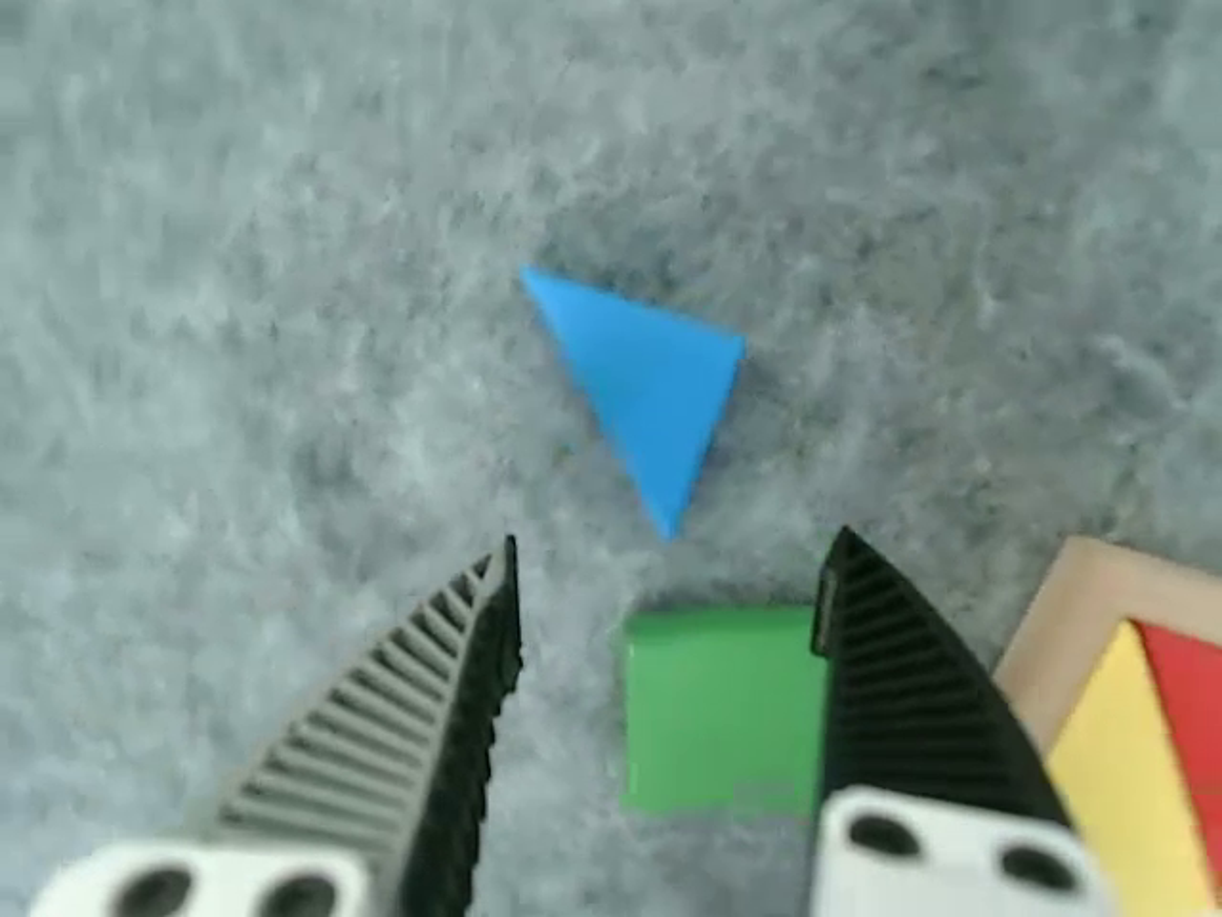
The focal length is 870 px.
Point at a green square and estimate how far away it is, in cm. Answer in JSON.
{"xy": [722, 703], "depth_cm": 14.0}
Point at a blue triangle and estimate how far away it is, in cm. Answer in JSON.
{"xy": [642, 379], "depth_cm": 12.2}
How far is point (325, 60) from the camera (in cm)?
12.7
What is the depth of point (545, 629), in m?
0.149
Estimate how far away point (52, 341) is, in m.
0.137
